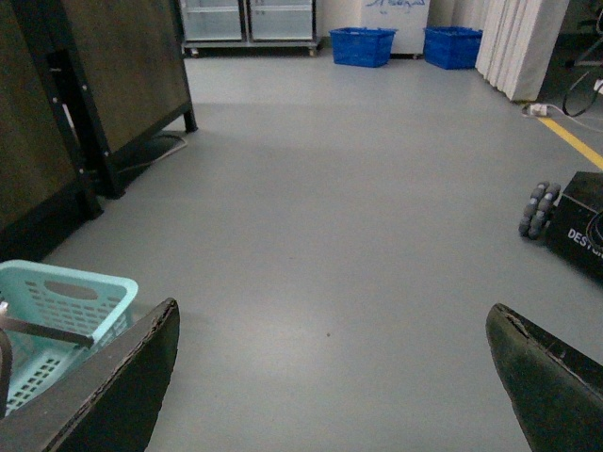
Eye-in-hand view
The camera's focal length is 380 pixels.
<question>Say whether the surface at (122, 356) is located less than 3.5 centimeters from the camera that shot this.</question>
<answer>No.</answer>
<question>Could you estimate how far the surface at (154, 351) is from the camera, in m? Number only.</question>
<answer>0.083</answer>
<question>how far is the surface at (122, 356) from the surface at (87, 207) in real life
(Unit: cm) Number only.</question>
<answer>121.4</answer>
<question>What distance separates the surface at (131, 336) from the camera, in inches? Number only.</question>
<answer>3.1</answer>
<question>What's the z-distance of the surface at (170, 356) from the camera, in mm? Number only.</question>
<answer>92</answer>
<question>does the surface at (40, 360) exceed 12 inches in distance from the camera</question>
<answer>Yes.</answer>
